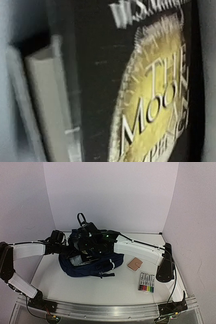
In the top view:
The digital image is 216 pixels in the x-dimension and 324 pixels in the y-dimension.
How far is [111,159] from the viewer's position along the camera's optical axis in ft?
0.319

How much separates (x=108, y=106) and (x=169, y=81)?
42 mm

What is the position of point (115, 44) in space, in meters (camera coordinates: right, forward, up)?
(0.003, 0.091, 0.012)

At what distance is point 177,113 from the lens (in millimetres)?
136

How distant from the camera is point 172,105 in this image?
0.427 feet

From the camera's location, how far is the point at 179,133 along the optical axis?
14.3 cm

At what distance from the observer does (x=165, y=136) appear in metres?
0.130

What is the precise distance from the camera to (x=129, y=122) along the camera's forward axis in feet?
0.340

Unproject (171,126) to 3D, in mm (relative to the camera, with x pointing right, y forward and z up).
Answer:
(31, 133, -22)

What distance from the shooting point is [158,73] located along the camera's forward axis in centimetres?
11.5

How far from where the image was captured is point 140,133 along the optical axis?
11.1cm

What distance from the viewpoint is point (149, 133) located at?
0.384 feet

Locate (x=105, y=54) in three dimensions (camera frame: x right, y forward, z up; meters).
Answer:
(-0.001, 0.088, 0.009)
